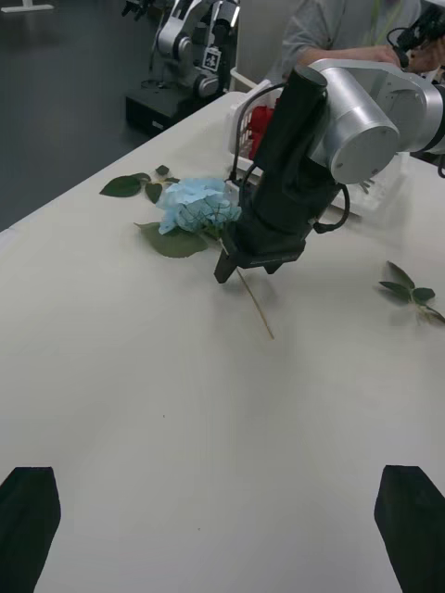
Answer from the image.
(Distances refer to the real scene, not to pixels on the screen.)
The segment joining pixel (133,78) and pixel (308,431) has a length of 3345 mm.
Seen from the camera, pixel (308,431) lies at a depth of 421 mm.
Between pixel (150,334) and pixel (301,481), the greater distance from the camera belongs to pixel (150,334).
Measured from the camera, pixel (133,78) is 2993 mm away.
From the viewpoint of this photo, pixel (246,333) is 499 mm away.
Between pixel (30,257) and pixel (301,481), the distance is 458 mm.
